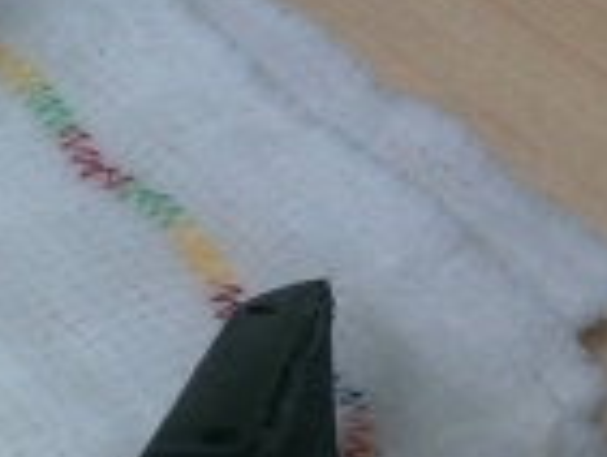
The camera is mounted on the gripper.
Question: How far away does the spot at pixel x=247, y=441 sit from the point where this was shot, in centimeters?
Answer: Approximately 6.6cm.

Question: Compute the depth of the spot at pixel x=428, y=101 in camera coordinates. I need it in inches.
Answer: Approximately 5.5in.

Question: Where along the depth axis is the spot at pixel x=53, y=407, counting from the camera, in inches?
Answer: That's 3.9in.

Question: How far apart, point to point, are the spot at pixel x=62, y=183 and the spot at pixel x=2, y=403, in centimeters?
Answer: That's roughly 2.6cm.

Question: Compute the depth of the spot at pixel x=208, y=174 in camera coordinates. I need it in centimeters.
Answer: About 11.1cm from the camera.

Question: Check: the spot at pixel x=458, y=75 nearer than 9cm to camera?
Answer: Nope

